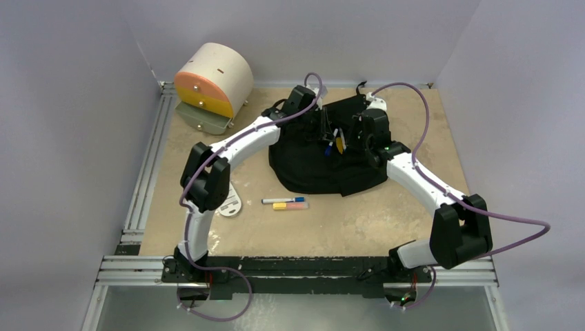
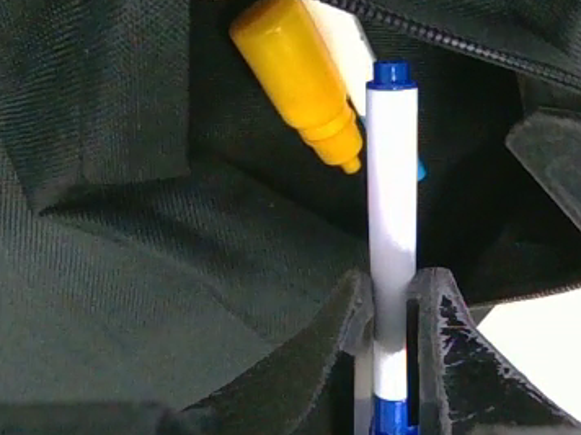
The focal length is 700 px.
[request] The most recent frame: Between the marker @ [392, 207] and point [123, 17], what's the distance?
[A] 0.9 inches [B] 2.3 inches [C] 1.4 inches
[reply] [B]
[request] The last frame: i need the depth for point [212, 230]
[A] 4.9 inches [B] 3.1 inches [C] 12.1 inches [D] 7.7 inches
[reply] [D]
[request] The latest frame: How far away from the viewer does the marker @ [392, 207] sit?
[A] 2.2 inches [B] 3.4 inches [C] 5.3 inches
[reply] [C]
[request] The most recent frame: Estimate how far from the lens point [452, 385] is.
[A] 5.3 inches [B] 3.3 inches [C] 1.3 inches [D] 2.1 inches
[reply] [B]
